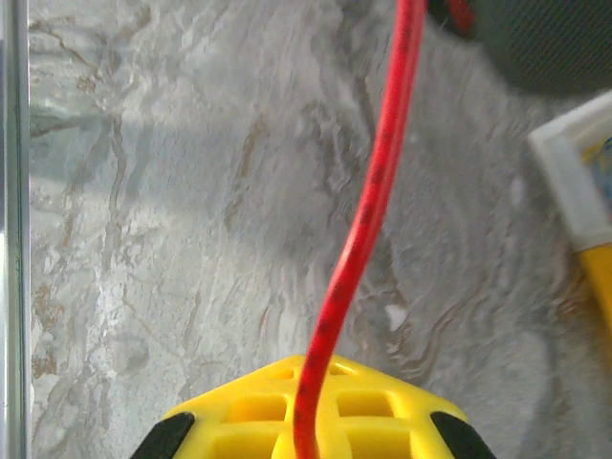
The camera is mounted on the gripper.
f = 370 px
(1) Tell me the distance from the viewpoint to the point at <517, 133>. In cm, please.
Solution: 39.1 centimeters
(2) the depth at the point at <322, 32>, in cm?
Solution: 41.6 centimeters
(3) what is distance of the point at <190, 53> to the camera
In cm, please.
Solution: 39.3 centimeters
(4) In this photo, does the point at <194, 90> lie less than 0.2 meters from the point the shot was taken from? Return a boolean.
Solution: false
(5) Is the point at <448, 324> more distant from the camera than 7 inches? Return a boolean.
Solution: true
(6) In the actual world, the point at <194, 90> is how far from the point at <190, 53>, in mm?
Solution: 49 millimeters
